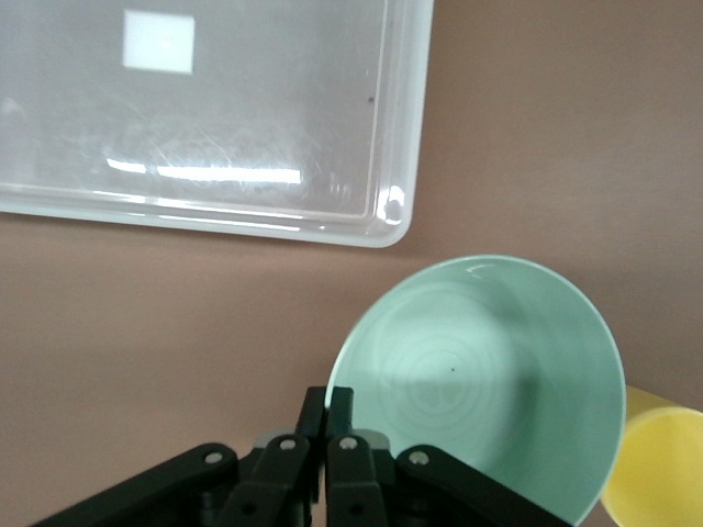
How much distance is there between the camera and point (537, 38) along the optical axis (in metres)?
0.28

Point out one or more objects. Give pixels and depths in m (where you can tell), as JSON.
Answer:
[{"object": "cup", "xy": [659, 461], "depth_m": 0.247}, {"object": "clear box", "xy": [400, 144]}]

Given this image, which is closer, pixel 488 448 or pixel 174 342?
pixel 488 448

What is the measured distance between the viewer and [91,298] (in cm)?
29.1

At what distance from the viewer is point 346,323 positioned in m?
0.30

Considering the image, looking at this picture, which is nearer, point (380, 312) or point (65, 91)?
point (380, 312)

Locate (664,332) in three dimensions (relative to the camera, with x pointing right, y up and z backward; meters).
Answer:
(0.220, -0.046, -0.300)

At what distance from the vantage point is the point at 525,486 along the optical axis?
18.2 centimetres

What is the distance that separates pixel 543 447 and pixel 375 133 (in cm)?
20.9

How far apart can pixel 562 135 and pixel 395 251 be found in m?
0.14

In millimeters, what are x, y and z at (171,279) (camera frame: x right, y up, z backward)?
(-126, -8, -291)

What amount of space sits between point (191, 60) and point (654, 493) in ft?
1.27

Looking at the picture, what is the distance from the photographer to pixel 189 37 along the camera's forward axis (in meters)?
0.28

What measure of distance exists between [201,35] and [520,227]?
24.9cm

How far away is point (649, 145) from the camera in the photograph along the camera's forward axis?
28.9 cm

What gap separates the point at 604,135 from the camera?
0.946 feet

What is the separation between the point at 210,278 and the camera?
29.1 centimetres
